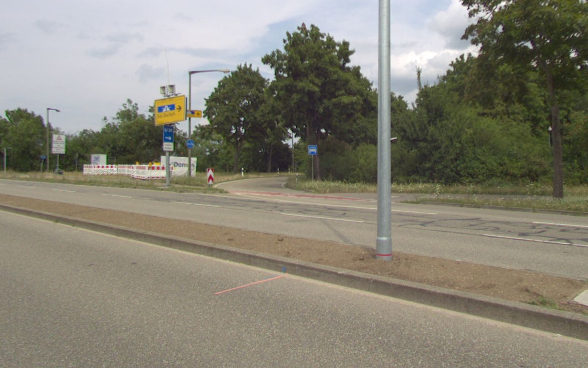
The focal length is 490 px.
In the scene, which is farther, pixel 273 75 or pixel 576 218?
pixel 273 75

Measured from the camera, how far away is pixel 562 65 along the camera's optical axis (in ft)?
56.8

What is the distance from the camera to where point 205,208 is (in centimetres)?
1570

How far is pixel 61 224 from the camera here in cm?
1139

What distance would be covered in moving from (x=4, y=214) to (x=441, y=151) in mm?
21181

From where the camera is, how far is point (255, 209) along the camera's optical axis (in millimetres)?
15576

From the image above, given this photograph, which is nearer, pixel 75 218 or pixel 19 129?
pixel 75 218

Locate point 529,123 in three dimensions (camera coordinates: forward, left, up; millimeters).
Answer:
(45707, -23019, 5678)

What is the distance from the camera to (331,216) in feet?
44.2

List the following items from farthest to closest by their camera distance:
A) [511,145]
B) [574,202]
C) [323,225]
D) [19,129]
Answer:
[19,129] > [511,145] > [574,202] > [323,225]

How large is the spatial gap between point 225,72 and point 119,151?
155ft

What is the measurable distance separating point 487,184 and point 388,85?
21.6 meters

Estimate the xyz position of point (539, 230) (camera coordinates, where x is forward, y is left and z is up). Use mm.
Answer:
(10119, -5265, -981)

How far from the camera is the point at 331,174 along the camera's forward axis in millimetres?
39034

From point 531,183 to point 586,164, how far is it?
2.81 metres

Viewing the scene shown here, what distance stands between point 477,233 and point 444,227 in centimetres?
118

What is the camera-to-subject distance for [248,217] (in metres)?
13.1

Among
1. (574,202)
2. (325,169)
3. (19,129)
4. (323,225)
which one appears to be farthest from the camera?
(19,129)

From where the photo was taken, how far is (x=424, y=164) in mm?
29258

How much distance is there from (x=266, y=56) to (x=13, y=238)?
87.7ft

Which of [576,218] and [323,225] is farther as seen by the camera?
[576,218]

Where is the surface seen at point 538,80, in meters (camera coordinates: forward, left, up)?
(18.23, -9.63, 3.94)

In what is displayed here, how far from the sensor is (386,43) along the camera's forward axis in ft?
19.2
